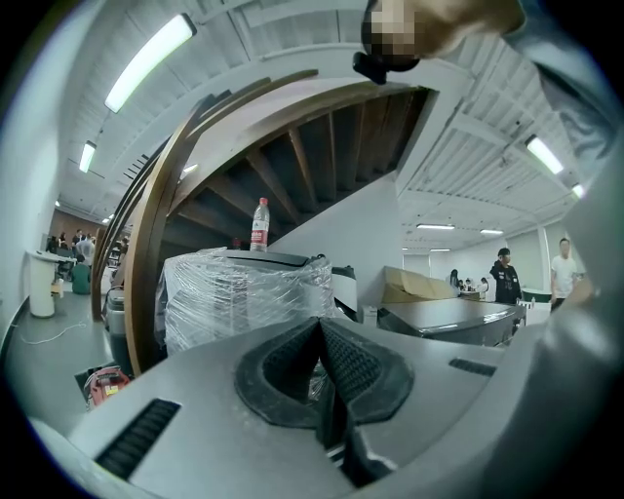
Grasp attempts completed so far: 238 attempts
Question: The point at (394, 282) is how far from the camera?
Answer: 123.0 centimeters.

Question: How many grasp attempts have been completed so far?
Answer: So far, 238 grasp attempts have been completed.

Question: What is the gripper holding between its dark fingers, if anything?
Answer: The gripper does not appear to be holding anything.

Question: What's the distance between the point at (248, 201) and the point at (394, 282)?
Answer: 144.8 centimeters.

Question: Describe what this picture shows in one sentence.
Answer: A fisheye view of a large indoor space shows a gripper with dark textured fingers in front of a curved staircase, plastic-wrapped items and several people in the background.

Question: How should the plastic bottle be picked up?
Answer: Upright, gently around its middle

